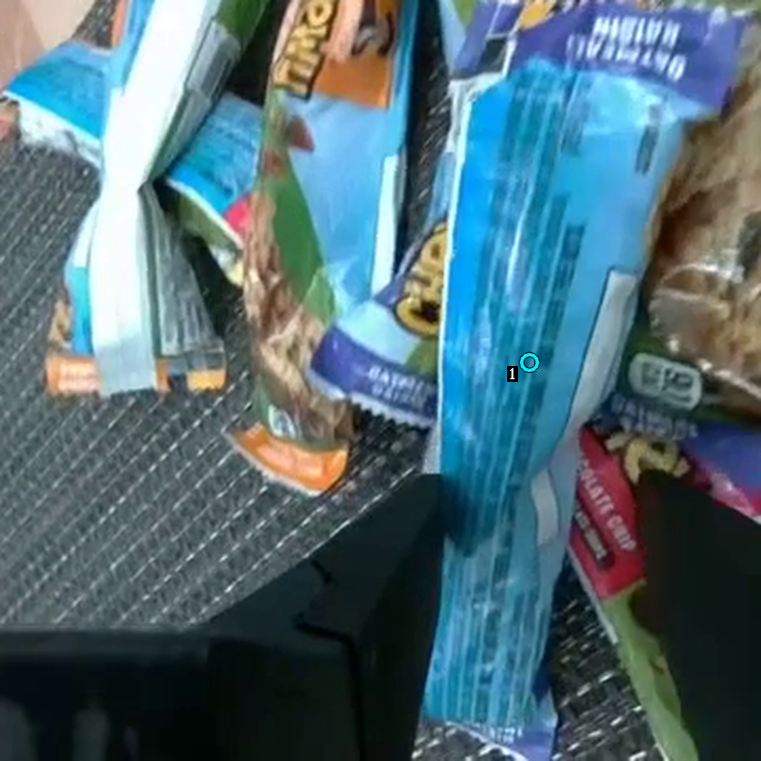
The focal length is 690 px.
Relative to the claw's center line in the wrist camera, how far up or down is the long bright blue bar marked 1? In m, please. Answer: Move 0.03 m up.
